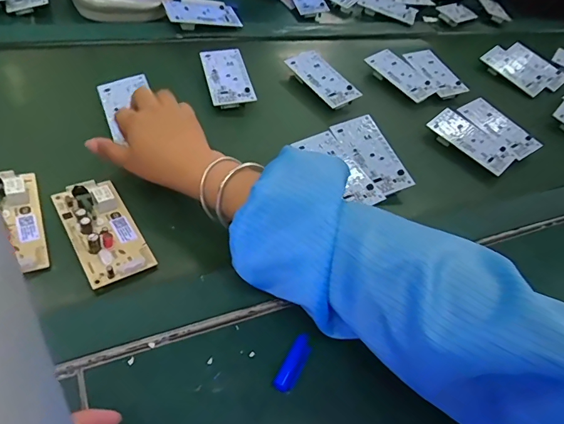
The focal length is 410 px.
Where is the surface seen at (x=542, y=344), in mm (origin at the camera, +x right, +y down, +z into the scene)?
(142, 72, 224)

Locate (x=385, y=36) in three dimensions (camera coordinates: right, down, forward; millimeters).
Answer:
(195, -331, 777)

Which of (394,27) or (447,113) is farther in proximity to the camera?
(394,27)

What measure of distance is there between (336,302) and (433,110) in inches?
16.74

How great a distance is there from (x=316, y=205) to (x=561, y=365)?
173 mm

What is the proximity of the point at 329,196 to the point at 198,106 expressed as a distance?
0.911ft

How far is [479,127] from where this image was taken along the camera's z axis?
57.8cm

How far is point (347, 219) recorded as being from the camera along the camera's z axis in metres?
0.303

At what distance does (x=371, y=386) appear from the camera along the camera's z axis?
37.4cm

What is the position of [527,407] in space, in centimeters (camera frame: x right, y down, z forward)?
(14.2, 11.2, 23.7)

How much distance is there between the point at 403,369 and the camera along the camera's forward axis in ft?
0.996

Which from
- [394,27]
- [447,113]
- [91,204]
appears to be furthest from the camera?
[394,27]

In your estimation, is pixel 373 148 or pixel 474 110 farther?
pixel 474 110

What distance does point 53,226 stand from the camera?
0.365 m

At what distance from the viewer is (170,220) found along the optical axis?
399 mm

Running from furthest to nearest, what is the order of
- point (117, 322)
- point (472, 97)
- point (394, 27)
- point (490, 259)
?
point (394, 27) > point (472, 97) > point (117, 322) > point (490, 259)

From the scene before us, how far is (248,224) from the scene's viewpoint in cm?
31.3

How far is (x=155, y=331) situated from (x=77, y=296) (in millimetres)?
68

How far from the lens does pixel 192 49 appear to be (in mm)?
581

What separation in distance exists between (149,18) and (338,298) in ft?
1.703

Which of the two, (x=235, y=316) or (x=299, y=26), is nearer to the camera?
(x=235, y=316)

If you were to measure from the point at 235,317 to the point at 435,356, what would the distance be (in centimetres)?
15.9

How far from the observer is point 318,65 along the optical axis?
1.958 ft
